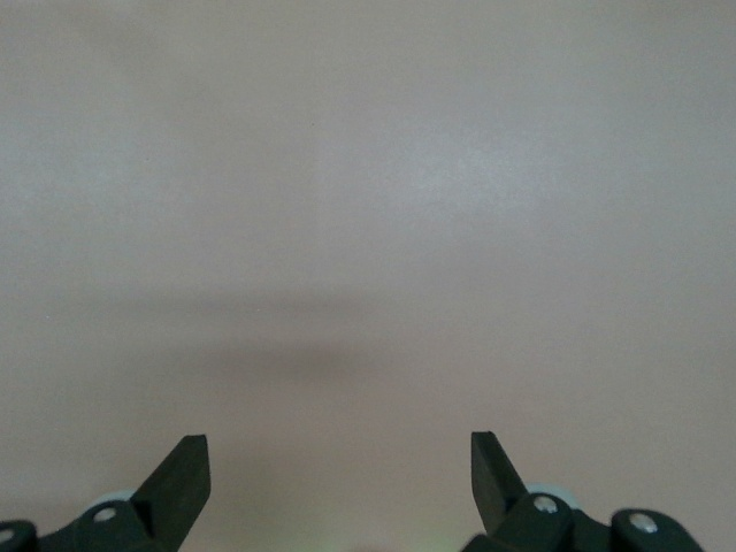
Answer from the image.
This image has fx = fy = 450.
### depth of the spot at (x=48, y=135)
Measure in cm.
63.7 centimeters

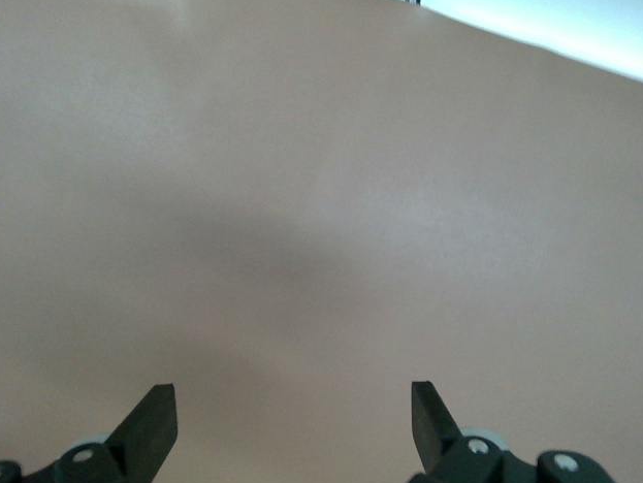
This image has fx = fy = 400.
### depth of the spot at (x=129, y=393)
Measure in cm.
63.0 centimeters

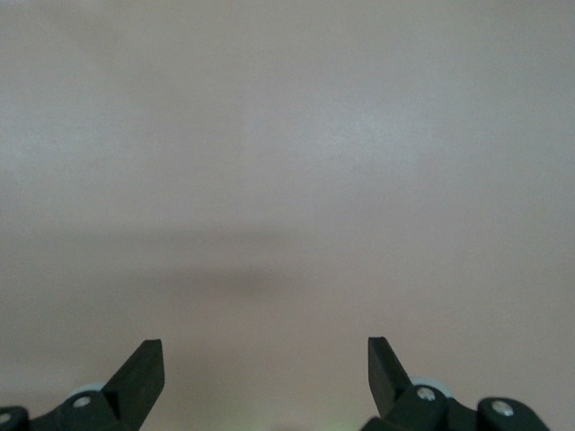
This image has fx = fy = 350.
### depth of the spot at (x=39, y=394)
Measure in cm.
70.2 centimeters

